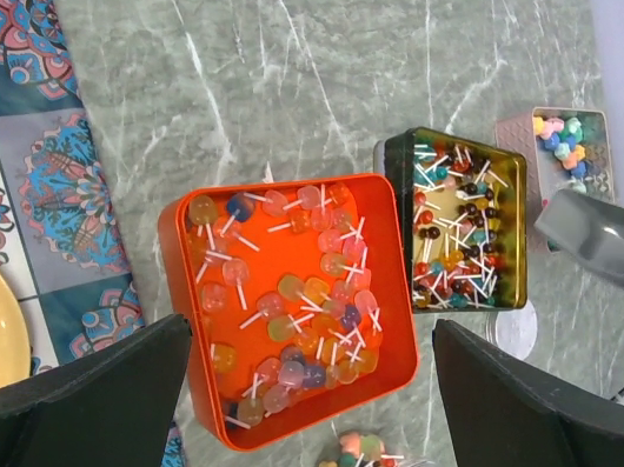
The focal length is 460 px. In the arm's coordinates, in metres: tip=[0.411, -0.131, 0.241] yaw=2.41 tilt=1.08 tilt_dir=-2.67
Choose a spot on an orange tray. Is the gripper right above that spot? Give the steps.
Orange tray: pixel (287, 253)
Spot straight below the gripper: (153, 318)
Offset right in the picture ≈ 0.107 m
Offset up in the picture ≈ 0.056 m
Picture right, in the arm's axes = (cos(yaw), sin(yaw)) = (cos(2.41), sin(2.41)) = (-0.744, 0.668)
Picture up, in the arm's axes = (-sin(yaw), cos(yaw)) = (-0.668, -0.744)
Move = offset right × picture right + offset up × picture up = 0.107 × (-0.744, 0.668) + 0.056 × (-0.668, -0.744) = (-0.117, 0.030) m
New position = tip + move = (0.411, -0.131) + (-0.117, 0.030) = (0.294, -0.101) m
Distance to move = √((-0.117)² + 0.030²) = 0.121 m
Lined up (within 0.02 m)? 0.121 ≥ 0.02, so no
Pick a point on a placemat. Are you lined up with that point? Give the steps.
Placemat: pixel (31, 192)
Spot straight below the gripper: (153, 318)
Offset right in the picture ≈ -0.081 m
Offset up in the picture ≈ 0.082 m
Picture right, in the arm's axes = (cos(yaw), sin(yaw)) = (cos(2.41), sin(2.41)) = (-0.744, 0.668)
Picture up, in the arm's axes = (-sin(yaw), cos(yaw)) = (-0.668, -0.744)
Move = offset right × picture right + offset up × picture up = -0.081 × (-0.744, 0.668) + 0.082 × (-0.668, -0.744) = (0.005, -0.115) m
New position = tip + move = (0.411, -0.131) + (0.005, -0.115) = (0.416, -0.246) m
Distance to move = √(0.005² + (-0.115)²) = 0.115 m
Lined up (within 0.02 m)? 0.115 ≥ 0.02, so no
